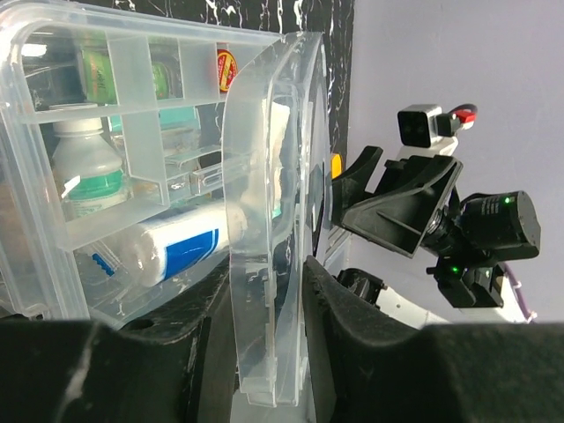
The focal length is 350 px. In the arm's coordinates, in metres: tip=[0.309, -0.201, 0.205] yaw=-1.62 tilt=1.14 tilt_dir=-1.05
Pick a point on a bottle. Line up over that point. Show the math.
Bottle: at (163, 246)
Spot straight below the gripper: (171, 230)
Error right in the picture ~ -0.006 m
Error up in the picture ~ -0.007 m
Picture right, in the arm's axes = (cos(yaw), sin(yaw)) = (cos(-1.62), sin(-1.62)) = (-0.049, -0.999)
Picture up, in the arm's axes = (-sin(yaw), cos(yaw)) = (0.999, -0.049)
Move = error right * picture right + error up * picture up = -0.006 * (-0.049, -0.999) + (-0.007) * (0.999, -0.049) = (-0.007, 0.006) m
Target = tip + move = (0.309, -0.201) + (-0.007, 0.006) = (0.302, -0.195) m
Distance to move = sqrt((-0.007)**2 + 0.006**2) = 0.009 m
Lined up before the move (within 0.02 m)? 0.009 < 0.02, so yes
